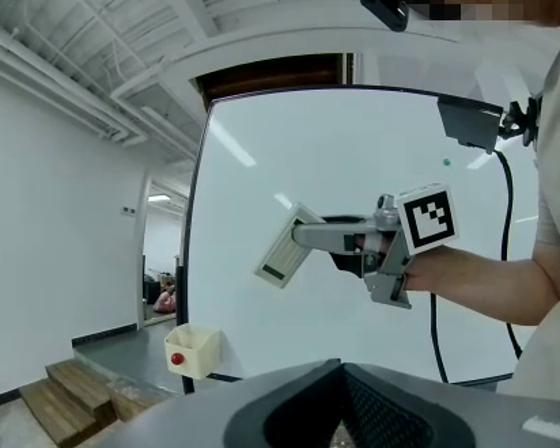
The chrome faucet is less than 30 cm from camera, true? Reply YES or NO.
I can't find the chrome faucet in this picture.

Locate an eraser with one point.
286,250

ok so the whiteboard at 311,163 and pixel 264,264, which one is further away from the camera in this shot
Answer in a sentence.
Between pixel 264,264 and the whiteboard at 311,163, the one that lies farther from the camera is the whiteboard at 311,163.

